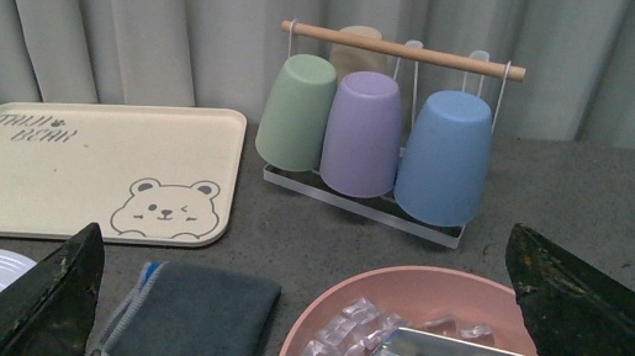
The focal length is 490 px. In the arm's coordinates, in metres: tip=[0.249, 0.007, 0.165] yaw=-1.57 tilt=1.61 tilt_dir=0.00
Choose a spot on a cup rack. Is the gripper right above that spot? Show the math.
Cup rack: at (361, 206)
Where the gripper would land: below the image
Error right in the image ≈ 0.099 m
Error up in the image ≈ 0.349 m
Image right, in the arm's axes = (cos(yaw), sin(yaw)) = (cos(-1.57), sin(-1.57)) = (0.001, -1.000)
Image up, in the arm's axes = (-sin(yaw), cos(yaw)) = (1.000, 0.001)
Move = error right × image right + error up × image up = 0.099 × (0.001, -1.000) + 0.349 × (1.000, 0.001) = (0.349, -0.099) m
Goal = tip + move = (0.249, 0.007) + (0.349, -0.099) = (0.598, -0.092) m
Length of the move = √(0.349² + (-0.099)²) = 0.363 m
Lined up (within 0.02 m)? 0.363 ≥ 0.02, so no
